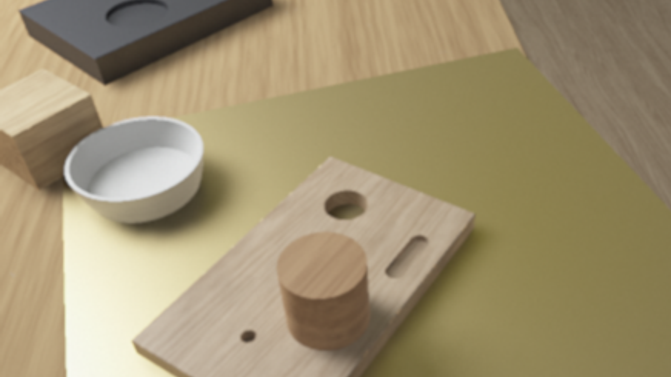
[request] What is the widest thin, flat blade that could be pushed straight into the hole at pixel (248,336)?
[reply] about 0.8 cm
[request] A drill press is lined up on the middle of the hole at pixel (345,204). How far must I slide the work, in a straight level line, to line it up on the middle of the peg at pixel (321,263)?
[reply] about 7.9 cm
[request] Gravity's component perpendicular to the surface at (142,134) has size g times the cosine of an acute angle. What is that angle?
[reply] about 75 deg
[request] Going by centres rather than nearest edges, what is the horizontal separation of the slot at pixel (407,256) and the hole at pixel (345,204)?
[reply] about 5.2 cm
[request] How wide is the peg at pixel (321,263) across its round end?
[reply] about 4.0 cm
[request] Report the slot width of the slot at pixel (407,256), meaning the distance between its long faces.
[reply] about 1.0 cm
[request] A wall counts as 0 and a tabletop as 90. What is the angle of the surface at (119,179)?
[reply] about 90 deg
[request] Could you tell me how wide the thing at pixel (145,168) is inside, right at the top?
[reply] about 7.4 cm
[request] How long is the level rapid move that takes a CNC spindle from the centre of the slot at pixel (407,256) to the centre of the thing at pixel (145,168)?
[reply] about 17.3 cm
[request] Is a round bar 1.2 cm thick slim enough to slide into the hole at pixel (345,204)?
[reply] yes
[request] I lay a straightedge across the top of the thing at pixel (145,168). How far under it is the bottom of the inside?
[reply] about 1.9 cm
